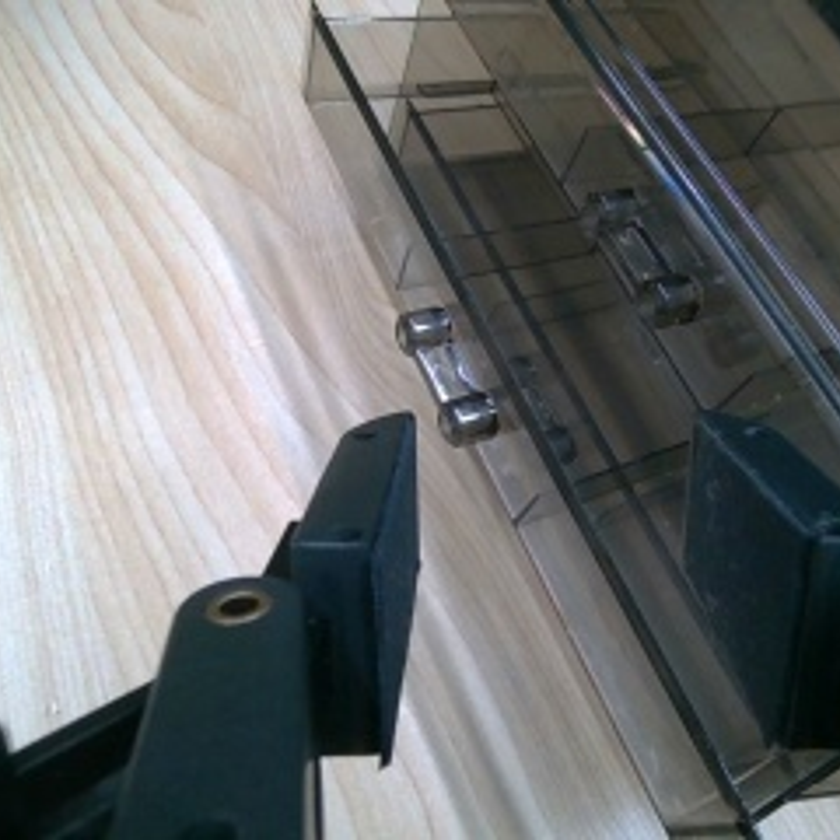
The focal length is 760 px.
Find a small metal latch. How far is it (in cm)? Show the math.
Position in the image: (425, 323)
Opposite edges: (417, 312), (479, 441)
Span in the image = sqrt((479 - 417)^2 + (441 - 312)^2) = 143 px
Actual span ≈ 3.4 cm
Distance = focal length * actual span / span in the image = 760 * 3.4 / 143 = 18.1 cm
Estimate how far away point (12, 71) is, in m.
0.252
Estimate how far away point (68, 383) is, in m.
0.206
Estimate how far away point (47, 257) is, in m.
0.223
